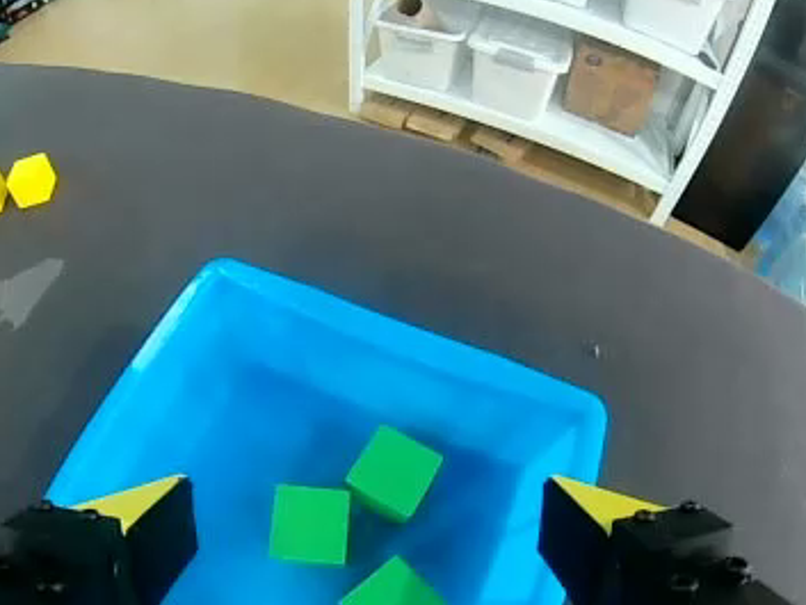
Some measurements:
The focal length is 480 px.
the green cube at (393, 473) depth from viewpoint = 18.3 cm.
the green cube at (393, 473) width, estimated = 2.9 cm.
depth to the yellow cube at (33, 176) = 29.7 cm.
